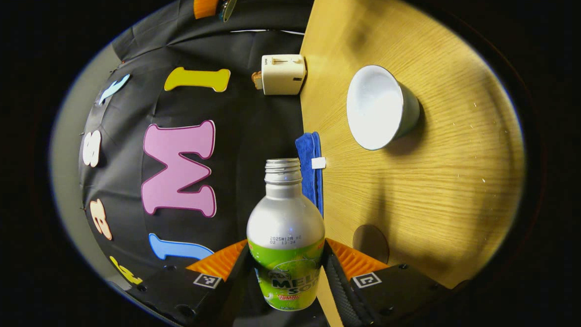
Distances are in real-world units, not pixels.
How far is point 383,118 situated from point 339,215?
0.755 ft

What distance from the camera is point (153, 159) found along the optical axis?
0.330 m

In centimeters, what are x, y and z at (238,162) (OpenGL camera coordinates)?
(-14.3, 0.4, -41.4)

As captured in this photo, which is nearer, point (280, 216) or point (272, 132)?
point (280, 216)

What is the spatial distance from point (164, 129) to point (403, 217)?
578mm

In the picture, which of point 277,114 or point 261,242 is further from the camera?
point 277,114

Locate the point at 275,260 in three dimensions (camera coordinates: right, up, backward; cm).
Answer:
(-1.0, -7.2, -8.5)

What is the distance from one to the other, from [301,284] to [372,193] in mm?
159

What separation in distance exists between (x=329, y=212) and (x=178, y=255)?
452mm

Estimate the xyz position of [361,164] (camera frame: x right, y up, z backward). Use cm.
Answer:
(10.6, -0.2, -22.1)

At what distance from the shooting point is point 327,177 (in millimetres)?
346

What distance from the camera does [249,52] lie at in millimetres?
442

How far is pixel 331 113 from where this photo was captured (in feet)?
0.998

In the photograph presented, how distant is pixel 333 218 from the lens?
1.024ft

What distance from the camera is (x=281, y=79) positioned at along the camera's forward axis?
0.390 meters

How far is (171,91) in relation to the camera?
37.9 centimetres

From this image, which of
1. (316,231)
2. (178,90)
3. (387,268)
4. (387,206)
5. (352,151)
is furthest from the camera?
(178,90)

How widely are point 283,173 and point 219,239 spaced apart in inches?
15.40

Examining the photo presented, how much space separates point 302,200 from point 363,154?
154 millimetres

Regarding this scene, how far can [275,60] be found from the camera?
0.349m

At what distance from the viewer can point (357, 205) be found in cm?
22.7

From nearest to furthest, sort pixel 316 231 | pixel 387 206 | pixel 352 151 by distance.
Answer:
1. pixel 316 231
2. pixel 387 206
3. pixel 352 151

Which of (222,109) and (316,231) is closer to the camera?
(316,231)
